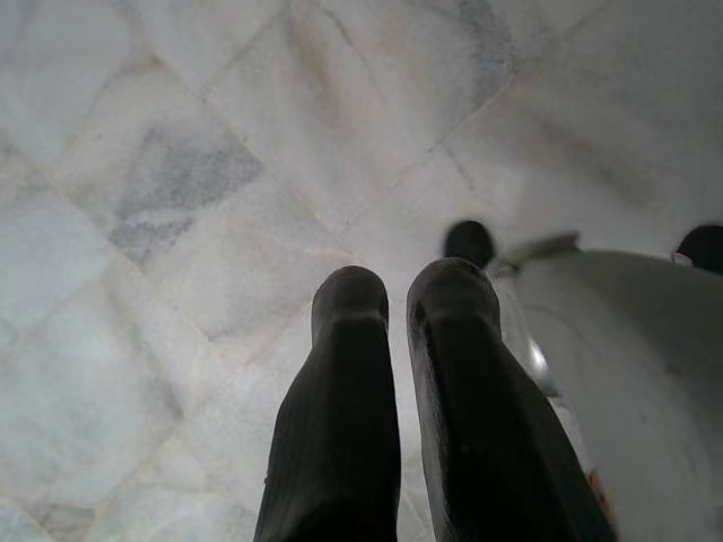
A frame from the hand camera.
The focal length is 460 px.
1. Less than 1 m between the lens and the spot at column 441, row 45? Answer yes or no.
Yes.
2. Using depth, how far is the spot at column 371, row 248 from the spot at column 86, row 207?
Approximately 0.422 m.
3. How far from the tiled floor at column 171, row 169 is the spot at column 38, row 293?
Estimated: 0.290 m.
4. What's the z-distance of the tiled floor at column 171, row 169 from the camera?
Around 0.640 m.
